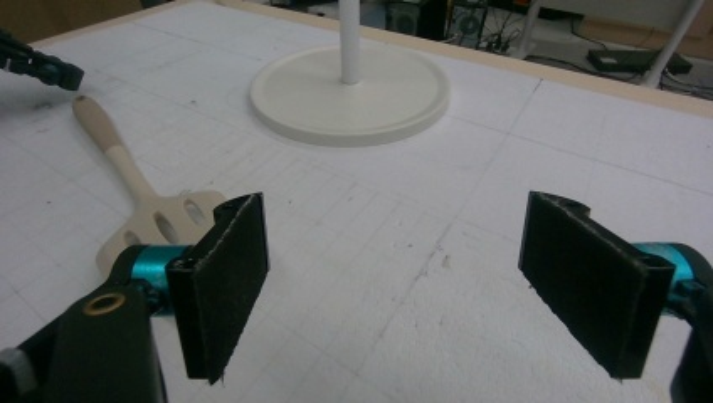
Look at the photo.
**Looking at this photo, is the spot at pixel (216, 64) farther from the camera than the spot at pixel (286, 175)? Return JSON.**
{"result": true}

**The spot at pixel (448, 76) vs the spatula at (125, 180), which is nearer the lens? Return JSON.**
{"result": "spatula at (125, 180)"}

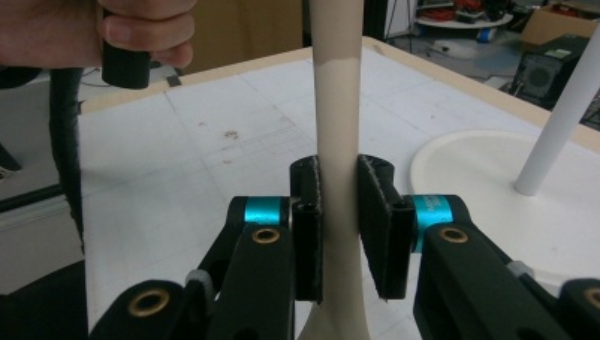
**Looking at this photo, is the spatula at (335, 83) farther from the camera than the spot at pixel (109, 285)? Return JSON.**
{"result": false}

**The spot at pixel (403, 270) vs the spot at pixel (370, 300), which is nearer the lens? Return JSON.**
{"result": "spot at pixel (403, 270)"}

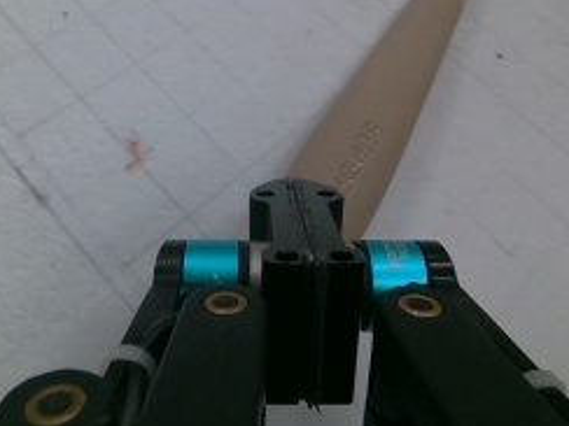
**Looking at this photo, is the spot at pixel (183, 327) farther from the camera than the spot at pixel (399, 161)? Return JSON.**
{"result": false}

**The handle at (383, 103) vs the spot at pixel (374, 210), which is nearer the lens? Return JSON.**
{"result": "spot at pixel (374, 210)"}

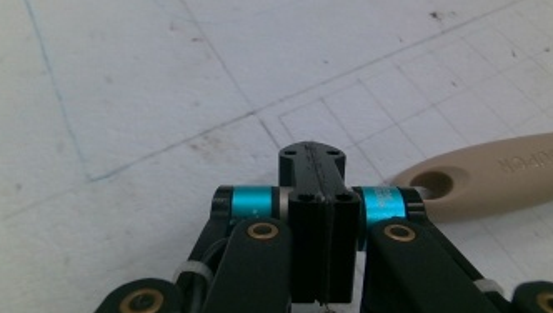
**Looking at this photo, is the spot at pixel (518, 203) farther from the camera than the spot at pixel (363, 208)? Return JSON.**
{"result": true}

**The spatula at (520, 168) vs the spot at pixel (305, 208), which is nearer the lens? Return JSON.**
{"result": "spot at pixel (305, 208)"}

